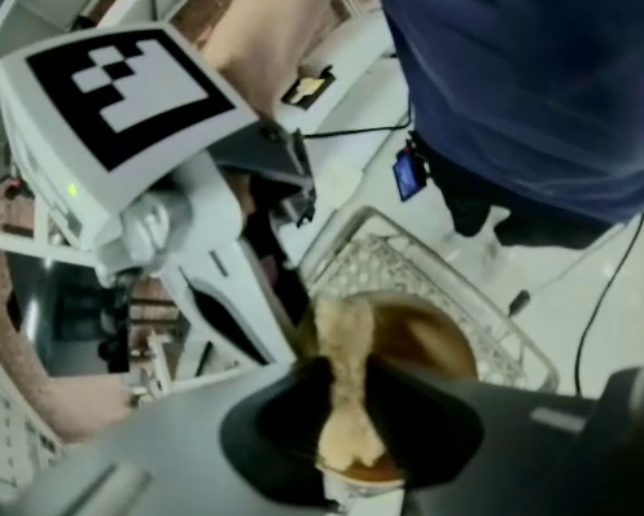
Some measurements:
the spot at (167, 187) z distance from camera: 74 mm
the spot at (214, 182) camera range: 70 mm
the spot at (178, 298) vs the spot at (220, 184) nearer: the spot at (220, 184)
the spot at (250, 147) z distance from camera: 81 mm
line length the spot at (167, 187) to the spot at (178, 298): 86 mm
the spot at (263, 258) depth estimate: 107 mm
the spot at (270, 271) depth value: 108 mm
